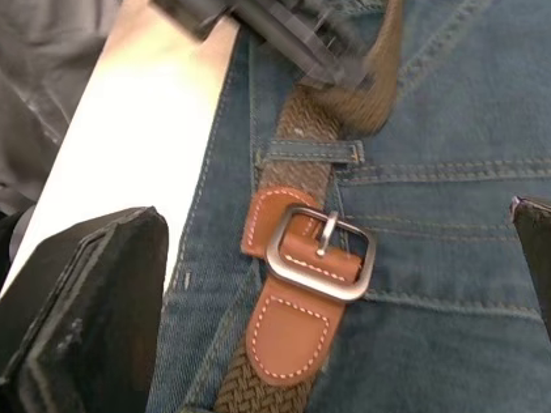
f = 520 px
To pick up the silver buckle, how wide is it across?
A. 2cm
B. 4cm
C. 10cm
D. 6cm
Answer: B. 4cm
